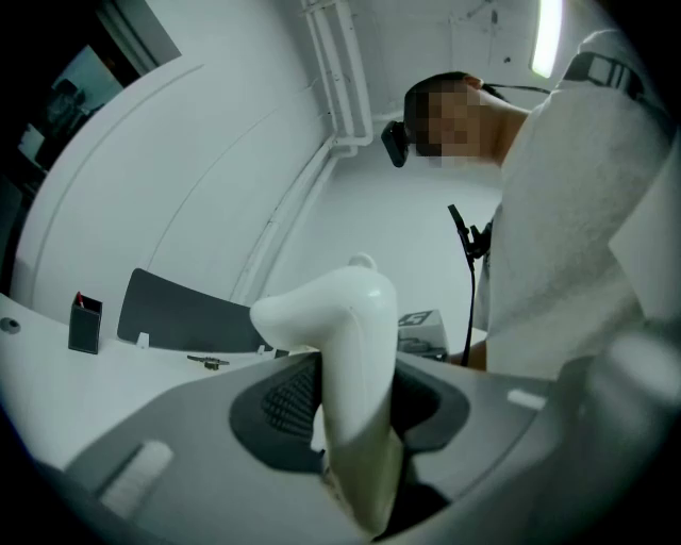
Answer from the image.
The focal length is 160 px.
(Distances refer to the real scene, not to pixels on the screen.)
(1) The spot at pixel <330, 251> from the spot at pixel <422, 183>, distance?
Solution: around 45.0 inches
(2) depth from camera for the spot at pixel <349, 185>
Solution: around 57.8 inches
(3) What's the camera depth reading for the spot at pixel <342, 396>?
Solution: around 3.2 inches
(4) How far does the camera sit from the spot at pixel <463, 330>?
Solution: around 32.5 inches
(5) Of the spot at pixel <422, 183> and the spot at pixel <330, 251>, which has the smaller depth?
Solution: the spot at pixel <330, 251>
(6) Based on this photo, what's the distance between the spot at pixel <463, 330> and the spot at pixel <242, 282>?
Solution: around 54.6 inches
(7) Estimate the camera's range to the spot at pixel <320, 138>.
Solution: around 50.3 inches
